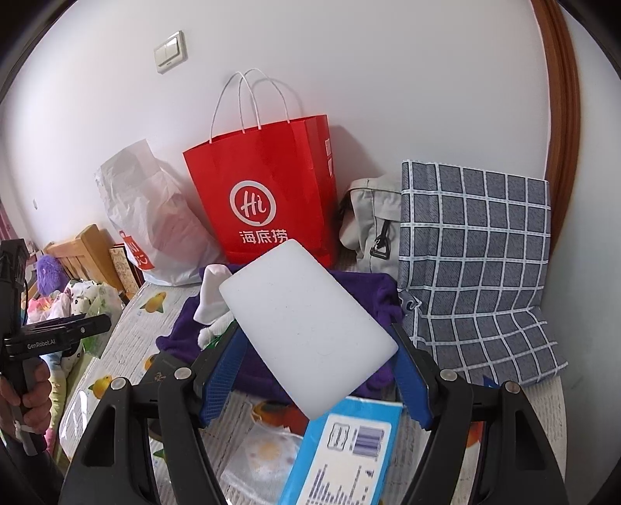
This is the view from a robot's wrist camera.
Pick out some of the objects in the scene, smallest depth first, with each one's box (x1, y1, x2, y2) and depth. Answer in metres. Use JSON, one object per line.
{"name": "gray checkered fabric", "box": [398, 161, 567, 385], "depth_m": 0.271}
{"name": "white sock", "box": [198, 311, 234, 349], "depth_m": 0.340}
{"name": "purple cloth", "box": [156, 265, 402, 403], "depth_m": 0.352}
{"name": "red paper bag", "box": [184, 90, 338, 267], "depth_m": 0.354}
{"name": "white sock", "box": [194, 264, 232, 326], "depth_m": 0.365}
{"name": "beige backpack", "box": [339, 175, 401, 280], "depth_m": 0.378}
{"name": "white plastic bag", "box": [95, 140, 224, 286], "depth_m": 0.386}

